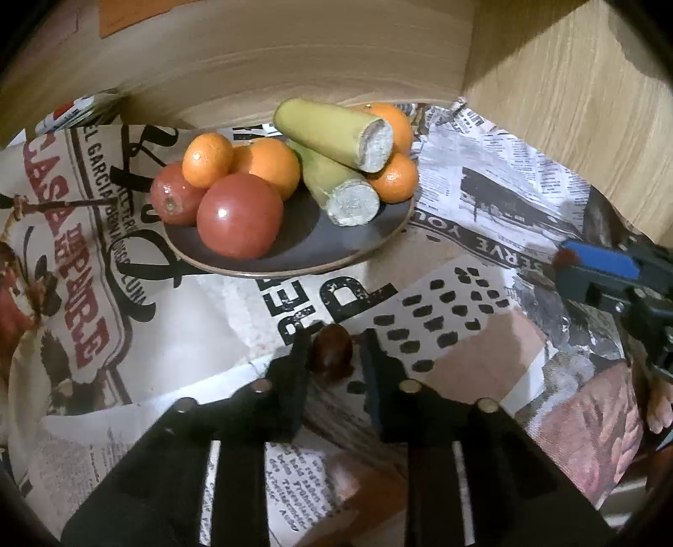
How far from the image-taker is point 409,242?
169 mm

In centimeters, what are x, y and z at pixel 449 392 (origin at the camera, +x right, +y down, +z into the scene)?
(5.4, 5.8, 10.6)

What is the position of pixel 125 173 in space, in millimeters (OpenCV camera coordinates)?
(-182, -85, 156)

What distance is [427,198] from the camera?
208 millimetres

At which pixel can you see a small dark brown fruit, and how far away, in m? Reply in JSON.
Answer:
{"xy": [331, 352], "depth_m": 0.110}

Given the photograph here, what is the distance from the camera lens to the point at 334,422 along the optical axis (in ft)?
0.325

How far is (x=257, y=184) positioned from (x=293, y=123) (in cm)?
7.4

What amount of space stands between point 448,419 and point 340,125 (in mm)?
150

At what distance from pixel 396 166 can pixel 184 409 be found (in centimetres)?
17.0

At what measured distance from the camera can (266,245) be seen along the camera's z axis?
130 mm

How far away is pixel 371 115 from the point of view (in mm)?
130

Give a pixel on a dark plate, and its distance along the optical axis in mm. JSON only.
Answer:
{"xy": [303, 248], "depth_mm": 153}

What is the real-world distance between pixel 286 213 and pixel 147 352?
131 millimetres

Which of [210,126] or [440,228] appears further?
[210,126]

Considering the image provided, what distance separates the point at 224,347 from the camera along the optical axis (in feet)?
0.396

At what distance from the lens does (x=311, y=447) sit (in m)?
0.091

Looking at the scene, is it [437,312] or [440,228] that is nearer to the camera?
[437,312]

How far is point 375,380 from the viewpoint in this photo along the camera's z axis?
0.084 meters

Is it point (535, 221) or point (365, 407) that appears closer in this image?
point (365, 407)
